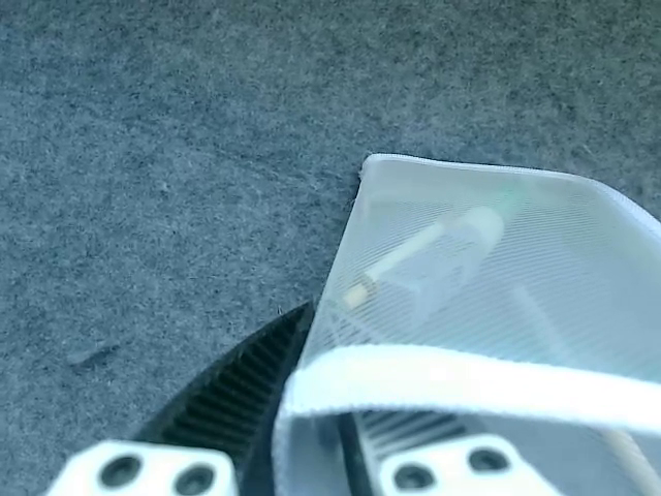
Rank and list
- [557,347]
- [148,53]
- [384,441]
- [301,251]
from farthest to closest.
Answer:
[148,53]
[301,251]
[557,347]
[384,441]

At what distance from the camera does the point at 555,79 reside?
0.281 meters

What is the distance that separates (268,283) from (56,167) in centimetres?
15.1

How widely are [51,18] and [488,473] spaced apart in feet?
1.185

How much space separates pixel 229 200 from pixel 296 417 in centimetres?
20.2

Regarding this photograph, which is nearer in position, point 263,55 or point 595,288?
point 595,288

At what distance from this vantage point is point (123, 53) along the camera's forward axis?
0.975 feet

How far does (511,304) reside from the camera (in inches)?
9.81

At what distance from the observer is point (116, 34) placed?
0.299 metres

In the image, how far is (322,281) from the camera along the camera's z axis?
270 millimetres

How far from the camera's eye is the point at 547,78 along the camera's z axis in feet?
0.923

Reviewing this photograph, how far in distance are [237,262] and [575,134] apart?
8.41 inches

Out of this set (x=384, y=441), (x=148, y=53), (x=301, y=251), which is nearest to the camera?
(x=384, y=441)

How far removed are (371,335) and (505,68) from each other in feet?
0.589

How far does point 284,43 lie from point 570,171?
0.620ft

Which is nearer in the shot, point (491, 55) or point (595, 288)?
point (595, 288)

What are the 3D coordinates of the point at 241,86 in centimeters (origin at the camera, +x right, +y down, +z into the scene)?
(-5.5, -10.0, 29.0)

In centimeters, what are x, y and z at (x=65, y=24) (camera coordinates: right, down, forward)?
(-17.2, -14.5, 30.2)

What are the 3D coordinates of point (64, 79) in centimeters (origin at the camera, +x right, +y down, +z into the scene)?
(-16.9, -10.7, 29.7)

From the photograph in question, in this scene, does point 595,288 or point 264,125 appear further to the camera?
point 264,125

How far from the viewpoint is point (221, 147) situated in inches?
11.23

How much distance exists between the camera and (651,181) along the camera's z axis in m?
0.271

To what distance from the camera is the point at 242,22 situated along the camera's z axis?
0.971ft
